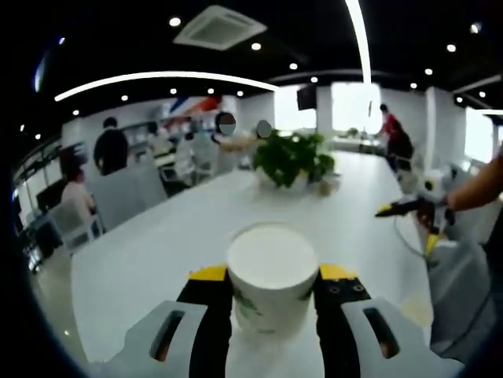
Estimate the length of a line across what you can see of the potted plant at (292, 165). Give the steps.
Actual size ≈ 24.7 cm
Edge pixels: (291, 186), (296, 133)
Size in pixels = √((296 − 291)² + (186 − 133)²) = 53 px
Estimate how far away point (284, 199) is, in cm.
75.6
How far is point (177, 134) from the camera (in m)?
4.41
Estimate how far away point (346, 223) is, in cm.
54.0
